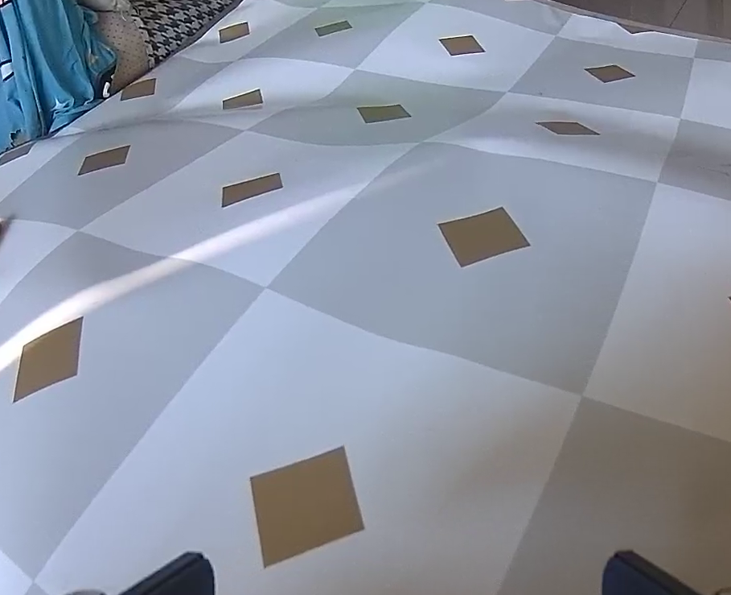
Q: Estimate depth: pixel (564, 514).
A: 20.9 centimetres
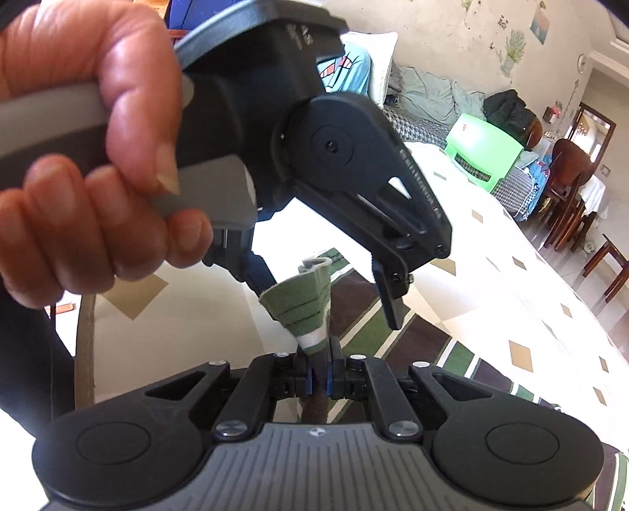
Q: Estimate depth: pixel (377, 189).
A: 12.2 centimetres
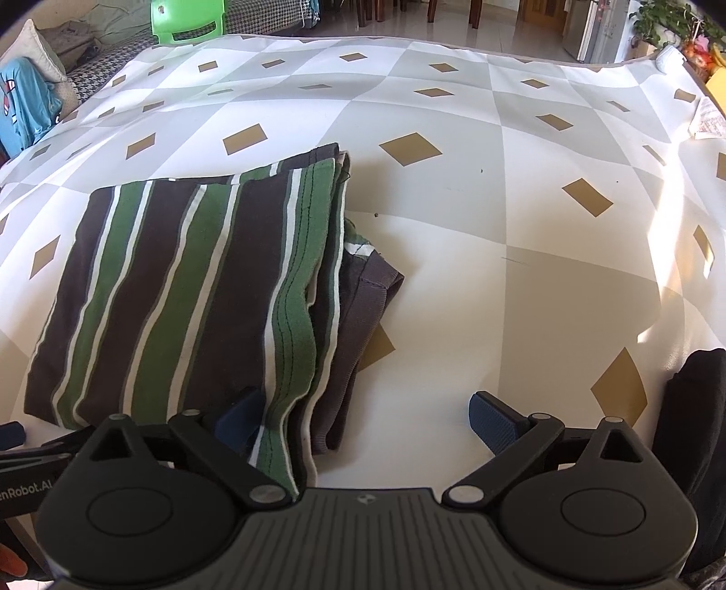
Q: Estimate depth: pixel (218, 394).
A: 14.6 centimetres
